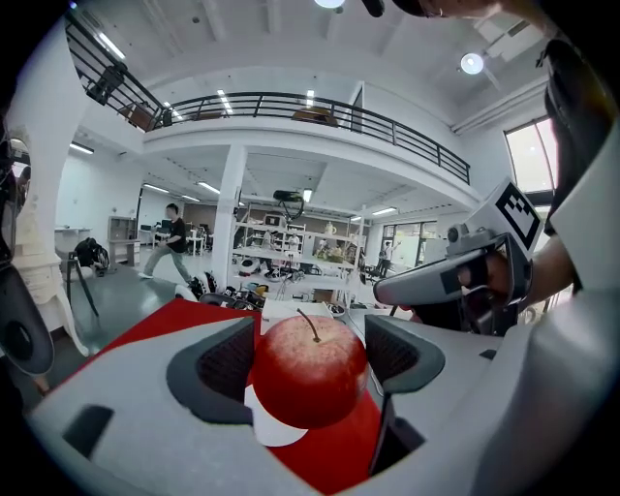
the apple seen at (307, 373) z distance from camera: 0.06 metres
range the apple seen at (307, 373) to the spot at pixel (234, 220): 2.39 metres
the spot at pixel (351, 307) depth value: 2.43 metres
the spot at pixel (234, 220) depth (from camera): 2.10 metres
